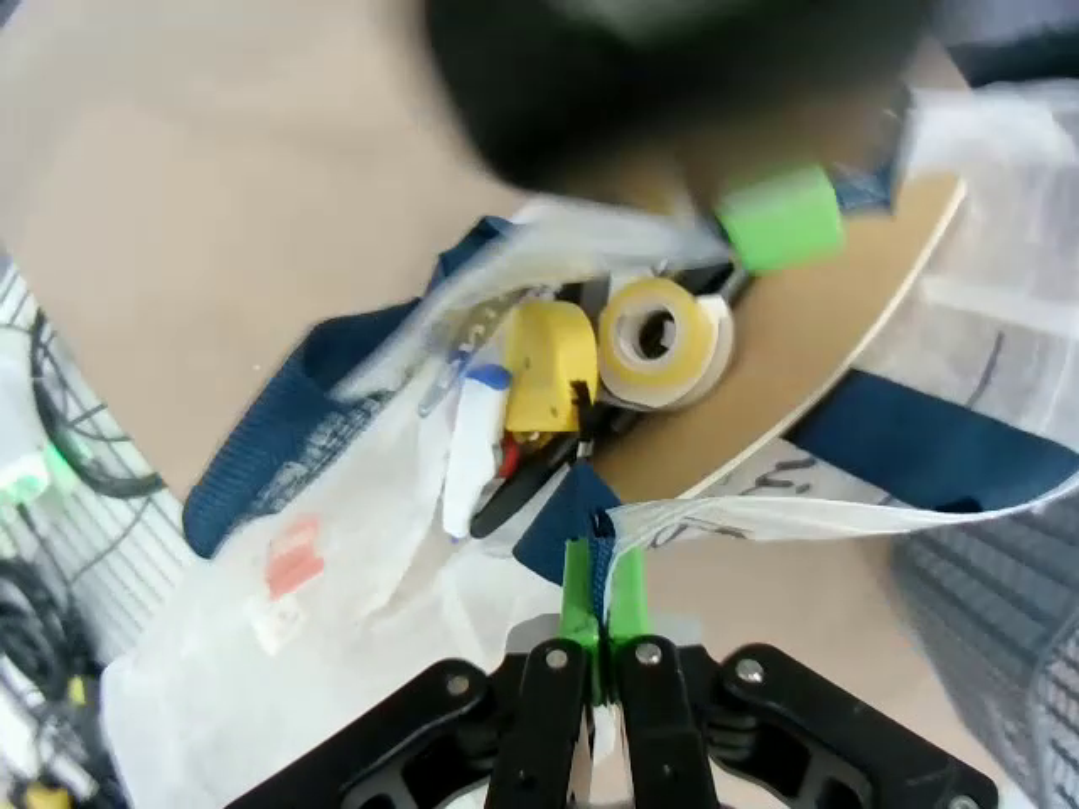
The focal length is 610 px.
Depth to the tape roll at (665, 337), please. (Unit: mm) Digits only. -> 278
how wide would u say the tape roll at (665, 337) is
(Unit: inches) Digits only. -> 2.4
